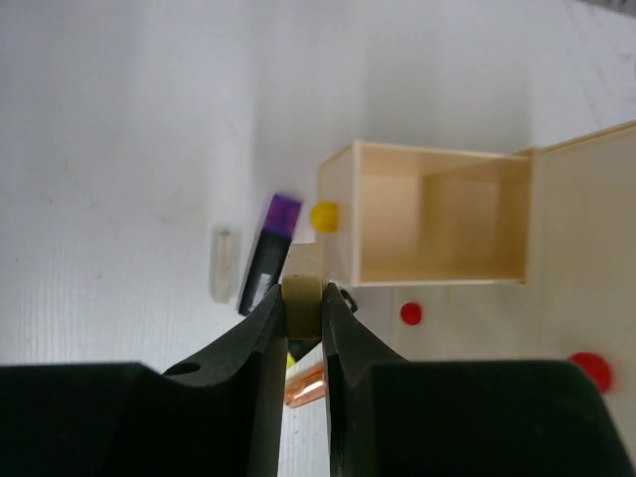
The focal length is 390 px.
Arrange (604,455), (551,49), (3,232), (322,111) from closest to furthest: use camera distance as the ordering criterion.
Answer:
(604,455), (3,232), (322,111), (551,49)

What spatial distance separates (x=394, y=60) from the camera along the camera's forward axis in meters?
0.374

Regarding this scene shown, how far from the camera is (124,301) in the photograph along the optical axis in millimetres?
304

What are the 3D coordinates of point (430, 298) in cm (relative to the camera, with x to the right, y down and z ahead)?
(8.8, 4.5, 31.1)

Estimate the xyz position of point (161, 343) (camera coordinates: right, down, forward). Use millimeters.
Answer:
(-126, 81, 311)

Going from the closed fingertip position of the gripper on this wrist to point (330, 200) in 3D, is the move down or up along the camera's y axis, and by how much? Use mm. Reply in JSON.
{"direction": "up", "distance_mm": 44}

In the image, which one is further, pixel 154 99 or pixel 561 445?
pixel 154 99

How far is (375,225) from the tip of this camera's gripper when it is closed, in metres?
0.134

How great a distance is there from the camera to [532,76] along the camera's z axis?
422 millimetres

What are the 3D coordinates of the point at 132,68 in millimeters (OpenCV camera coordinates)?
(-148, -137, 308)

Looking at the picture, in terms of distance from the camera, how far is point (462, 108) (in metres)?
0.396

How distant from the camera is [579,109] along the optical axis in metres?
0.441

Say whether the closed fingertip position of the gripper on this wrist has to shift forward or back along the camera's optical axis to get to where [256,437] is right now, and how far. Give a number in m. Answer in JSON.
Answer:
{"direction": "back", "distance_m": 0.080}

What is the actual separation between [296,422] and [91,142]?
0.285 meters

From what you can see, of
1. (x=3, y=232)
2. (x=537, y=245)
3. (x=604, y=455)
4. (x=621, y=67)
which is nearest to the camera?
(x=604, y=455)

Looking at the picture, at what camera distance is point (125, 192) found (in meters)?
0.305

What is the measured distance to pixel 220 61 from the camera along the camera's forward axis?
32.7 centimetres

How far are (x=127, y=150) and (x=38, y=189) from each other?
69 millimetres

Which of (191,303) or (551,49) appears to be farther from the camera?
(551,49)

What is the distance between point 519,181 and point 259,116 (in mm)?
210

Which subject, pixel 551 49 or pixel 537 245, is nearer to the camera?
pixel 537 245

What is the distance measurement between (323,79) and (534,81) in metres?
0.242

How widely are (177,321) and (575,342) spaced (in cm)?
27.1

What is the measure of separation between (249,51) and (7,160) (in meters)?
0.204

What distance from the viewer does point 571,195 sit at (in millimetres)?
196

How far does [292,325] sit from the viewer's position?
0.415 feet

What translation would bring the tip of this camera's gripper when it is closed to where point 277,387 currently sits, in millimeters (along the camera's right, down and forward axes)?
(-6, 18, -49)
